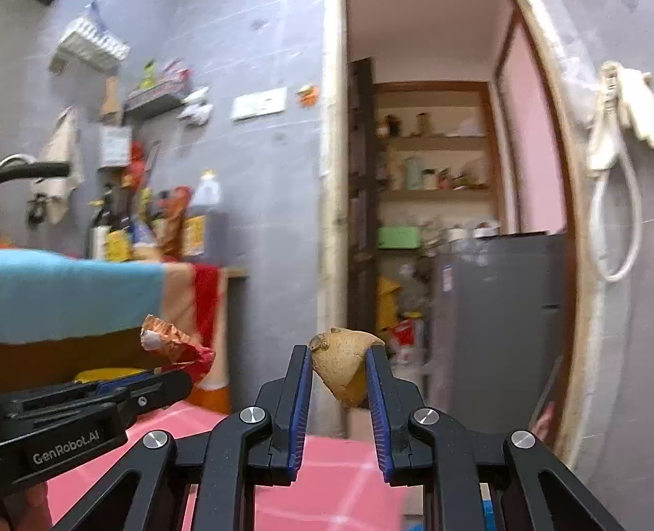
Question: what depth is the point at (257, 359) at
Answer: 0.844 metres

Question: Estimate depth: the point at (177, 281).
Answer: 0.576 metres

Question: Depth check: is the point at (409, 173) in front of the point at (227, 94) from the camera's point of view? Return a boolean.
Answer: False

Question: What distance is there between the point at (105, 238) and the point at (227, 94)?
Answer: 0.586 metres

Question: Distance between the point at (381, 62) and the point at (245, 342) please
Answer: 2.103 metres

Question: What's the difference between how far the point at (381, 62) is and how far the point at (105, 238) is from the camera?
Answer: 1.214 metres

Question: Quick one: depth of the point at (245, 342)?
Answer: 0.853 metres

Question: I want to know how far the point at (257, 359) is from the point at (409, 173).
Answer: 1.617 metres

